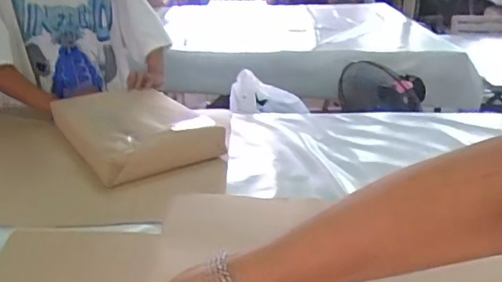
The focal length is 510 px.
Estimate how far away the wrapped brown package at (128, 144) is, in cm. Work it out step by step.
Opposite edges: (78, 154), (224, 127)
Actual size ≈ 32.3 cm
Apparent size = √((224 − 78)² + (154 − 127)²) = 148 px
Distance from the camera = focal length × actual size ÷ apparent size = 510 × 32.3 ÷ 148 = 111.3 cm
